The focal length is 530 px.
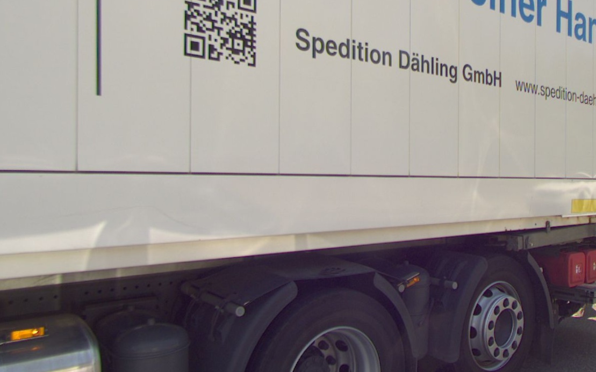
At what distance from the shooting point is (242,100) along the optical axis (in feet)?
7.78

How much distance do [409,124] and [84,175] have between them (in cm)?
163

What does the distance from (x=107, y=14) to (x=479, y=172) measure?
2.18 m

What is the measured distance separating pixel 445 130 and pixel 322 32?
94 cm

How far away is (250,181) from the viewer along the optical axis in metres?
2.39

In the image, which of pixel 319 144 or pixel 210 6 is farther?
pixel 319 144

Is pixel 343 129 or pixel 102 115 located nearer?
pixel 102 115

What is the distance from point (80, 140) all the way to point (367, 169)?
1.31 meters

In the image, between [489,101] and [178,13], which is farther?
[489,101]

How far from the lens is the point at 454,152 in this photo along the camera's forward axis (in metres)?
3.06

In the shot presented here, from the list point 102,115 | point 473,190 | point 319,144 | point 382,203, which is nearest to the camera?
point 102,115

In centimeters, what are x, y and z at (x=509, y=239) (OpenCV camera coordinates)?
(168, 42, 405)

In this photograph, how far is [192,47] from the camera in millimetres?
2260

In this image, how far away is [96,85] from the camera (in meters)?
2.06

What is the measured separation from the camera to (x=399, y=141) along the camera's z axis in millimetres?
2827

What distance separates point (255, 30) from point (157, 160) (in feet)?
2.30

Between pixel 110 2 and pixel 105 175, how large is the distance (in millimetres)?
610

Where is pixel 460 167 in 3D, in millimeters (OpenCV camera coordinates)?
(970, -108, 3081)

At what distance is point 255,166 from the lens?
237cm

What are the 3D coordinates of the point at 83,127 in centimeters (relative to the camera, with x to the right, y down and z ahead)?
(-75, -20, 203)

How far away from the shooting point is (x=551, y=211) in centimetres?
362

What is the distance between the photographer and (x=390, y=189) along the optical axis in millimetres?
2808

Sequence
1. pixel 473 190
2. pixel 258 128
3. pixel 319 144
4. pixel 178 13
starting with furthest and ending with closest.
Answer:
pixel 473 190, pixel 319 144, pixel 258 128, pixel 178 13
